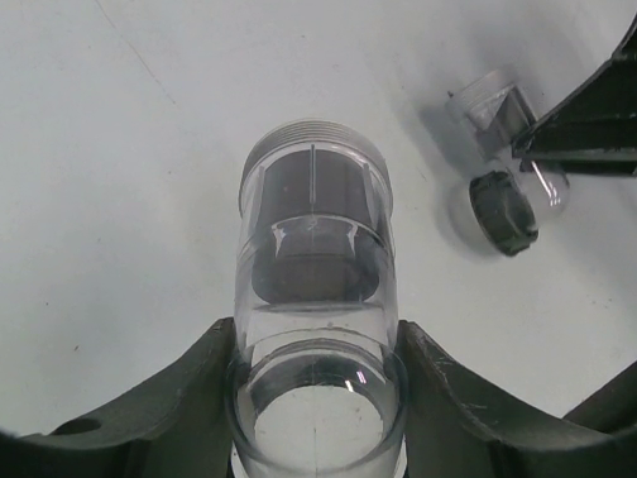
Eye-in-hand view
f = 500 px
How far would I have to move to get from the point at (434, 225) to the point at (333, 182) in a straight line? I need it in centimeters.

The distance is about 25.4 cm.

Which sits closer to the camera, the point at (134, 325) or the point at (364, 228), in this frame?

Closer: the point at (364, 228)

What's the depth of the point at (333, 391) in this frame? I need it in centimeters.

Roughly 10.4 cm.

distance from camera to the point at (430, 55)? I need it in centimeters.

Somewhere near 43.2 cm.

